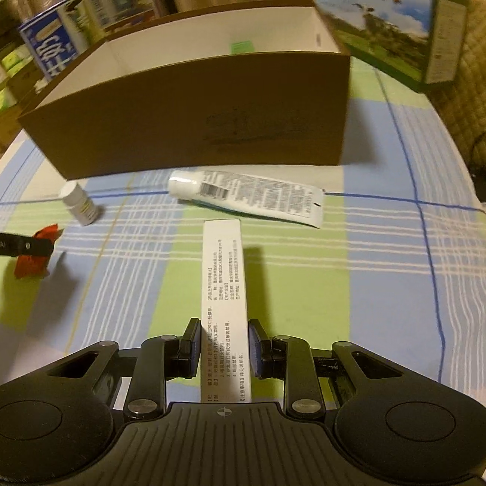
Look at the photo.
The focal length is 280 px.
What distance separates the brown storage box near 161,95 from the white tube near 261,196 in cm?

Roughly 12.5 cm in a straight line.

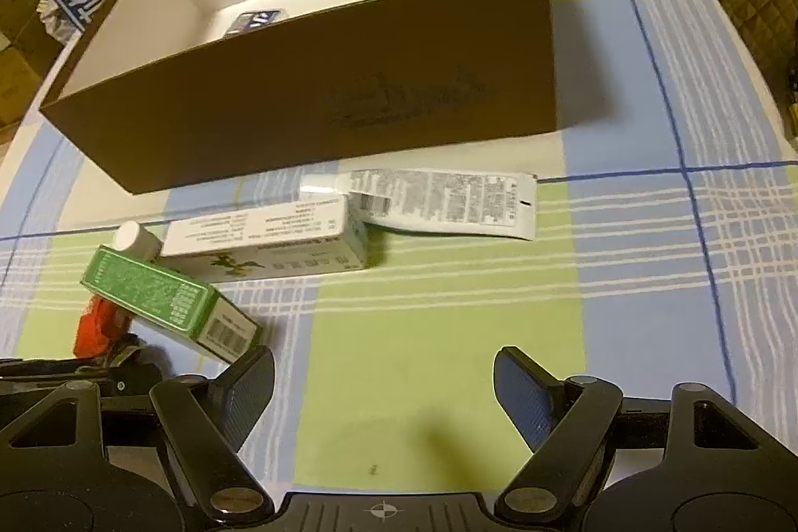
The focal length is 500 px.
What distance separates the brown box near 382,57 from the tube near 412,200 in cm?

Roughly 8.6 cm in a straight line.

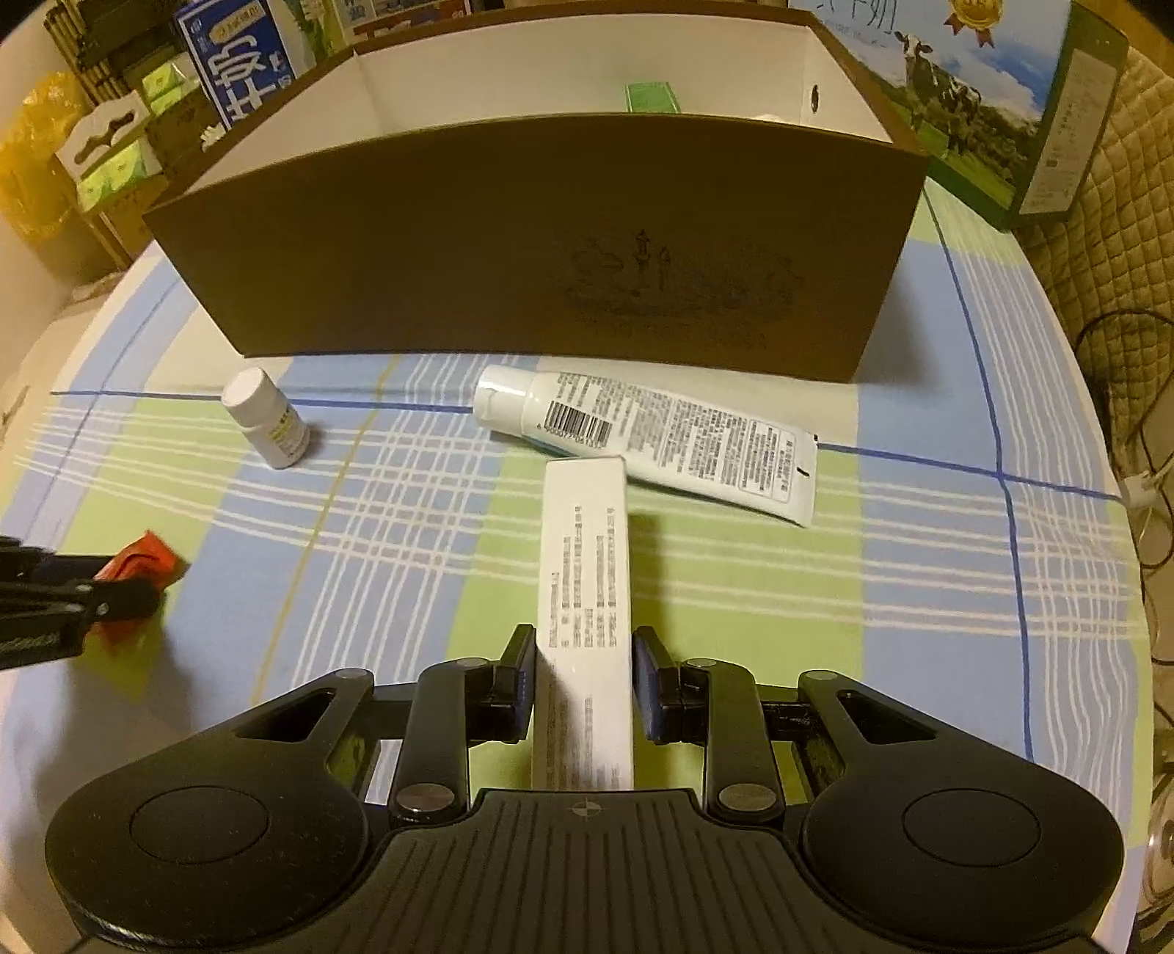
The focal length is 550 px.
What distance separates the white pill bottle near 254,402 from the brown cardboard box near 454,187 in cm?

Roughly 12.7 cm in a straight line.

